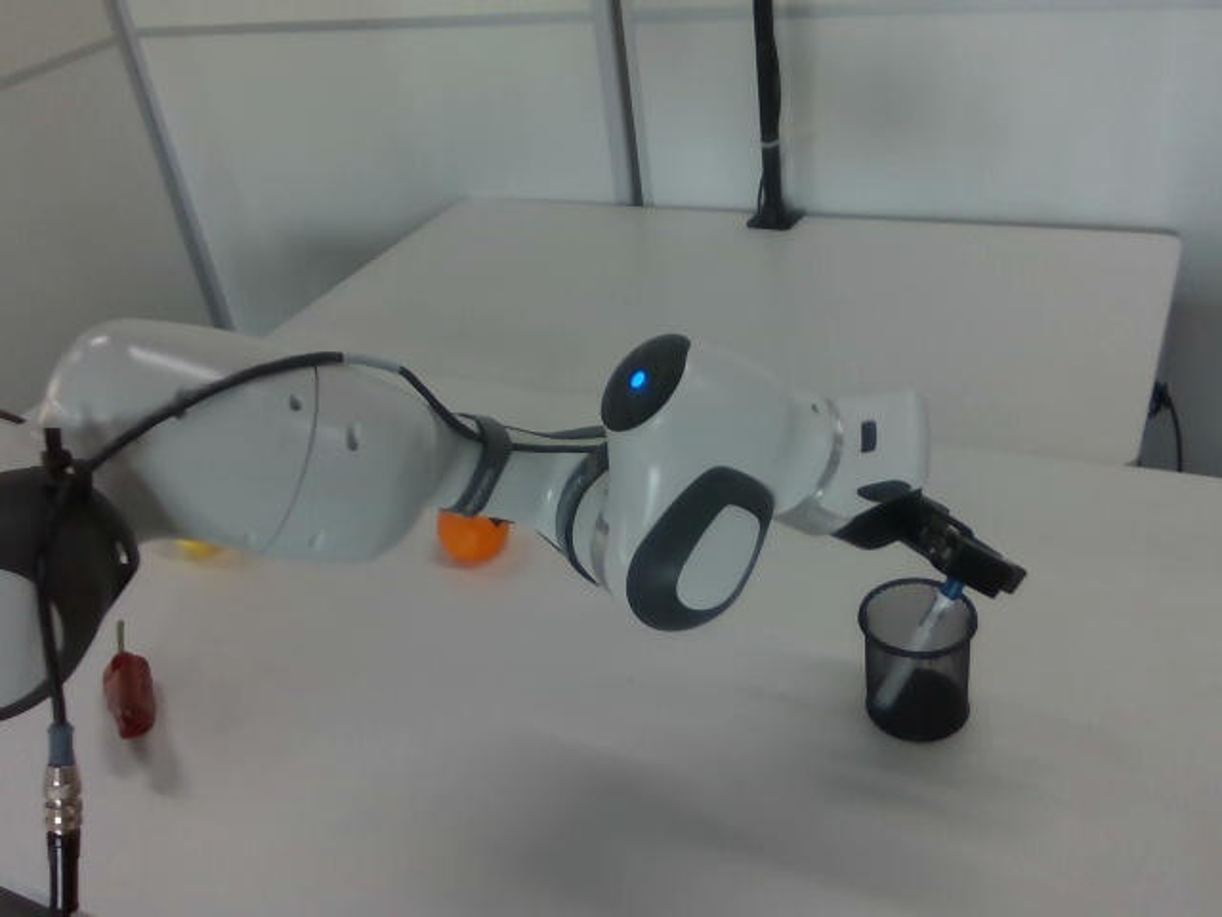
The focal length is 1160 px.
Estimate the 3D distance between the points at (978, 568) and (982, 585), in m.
0.015
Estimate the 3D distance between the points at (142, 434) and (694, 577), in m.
0.324
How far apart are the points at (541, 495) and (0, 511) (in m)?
0.362
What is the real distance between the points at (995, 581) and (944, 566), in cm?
4.8
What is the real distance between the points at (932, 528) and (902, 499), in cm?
3.7
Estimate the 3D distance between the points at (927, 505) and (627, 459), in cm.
25.2
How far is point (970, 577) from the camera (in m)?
0.794
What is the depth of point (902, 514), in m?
0.789
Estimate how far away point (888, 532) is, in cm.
79.3
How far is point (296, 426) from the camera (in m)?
0.568
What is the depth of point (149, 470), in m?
0.541
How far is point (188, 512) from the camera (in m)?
0.560
